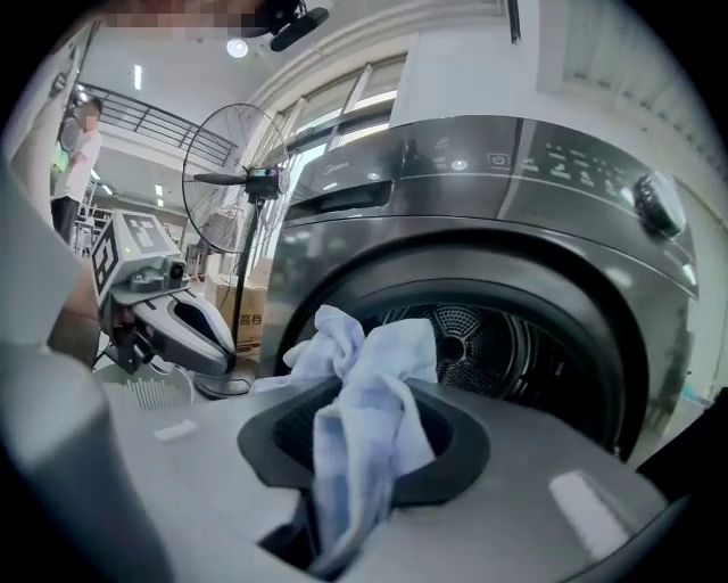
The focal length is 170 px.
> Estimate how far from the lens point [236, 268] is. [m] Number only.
2.564
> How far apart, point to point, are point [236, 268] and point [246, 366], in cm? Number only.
243.5
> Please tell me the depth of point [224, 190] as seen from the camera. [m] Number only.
2.813
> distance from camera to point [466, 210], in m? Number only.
0.111
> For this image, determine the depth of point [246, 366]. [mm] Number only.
845
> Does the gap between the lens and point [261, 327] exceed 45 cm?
Yes.
